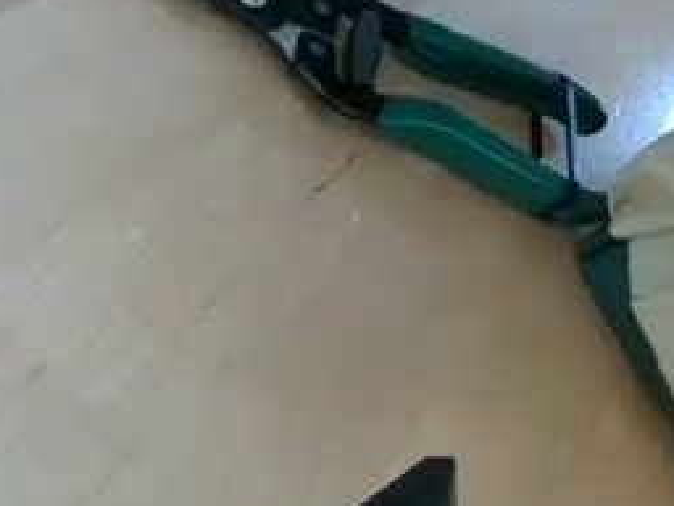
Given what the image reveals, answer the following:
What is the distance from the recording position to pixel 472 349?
0.248m

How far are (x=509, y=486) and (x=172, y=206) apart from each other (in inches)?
4.63

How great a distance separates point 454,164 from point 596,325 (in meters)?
0.074

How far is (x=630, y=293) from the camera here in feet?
0.881

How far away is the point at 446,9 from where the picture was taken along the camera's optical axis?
0.302 m

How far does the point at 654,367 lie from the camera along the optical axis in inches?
10.51

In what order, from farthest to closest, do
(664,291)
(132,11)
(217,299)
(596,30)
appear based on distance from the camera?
1. (596,30)
2. (664,291)
3. (132,11)
4. (217,299)

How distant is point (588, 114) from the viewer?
0.301m

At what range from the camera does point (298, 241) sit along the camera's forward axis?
232 mm

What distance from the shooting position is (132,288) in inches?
8.05

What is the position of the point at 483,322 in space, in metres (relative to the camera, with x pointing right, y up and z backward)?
(0.044, -0.021, -0.255)

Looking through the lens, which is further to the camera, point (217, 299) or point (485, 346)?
point (485, 346)

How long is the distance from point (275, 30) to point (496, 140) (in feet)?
0.237

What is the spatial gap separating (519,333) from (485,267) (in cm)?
2.3

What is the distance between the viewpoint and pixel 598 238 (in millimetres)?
285

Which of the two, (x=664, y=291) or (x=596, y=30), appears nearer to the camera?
(x=664, y=291)

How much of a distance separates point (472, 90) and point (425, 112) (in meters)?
0.037

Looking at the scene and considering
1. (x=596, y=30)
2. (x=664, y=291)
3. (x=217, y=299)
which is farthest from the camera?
(x=596, y=30)

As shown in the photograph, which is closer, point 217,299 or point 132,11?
point 217,299

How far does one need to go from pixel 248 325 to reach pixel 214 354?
0.039ft

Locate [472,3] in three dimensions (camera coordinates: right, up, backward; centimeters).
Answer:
(4.9, 8.8, -31.0)

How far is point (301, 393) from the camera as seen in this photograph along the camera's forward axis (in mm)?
214

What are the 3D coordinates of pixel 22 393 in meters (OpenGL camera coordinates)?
(-0.062, -0.029, -0.184)
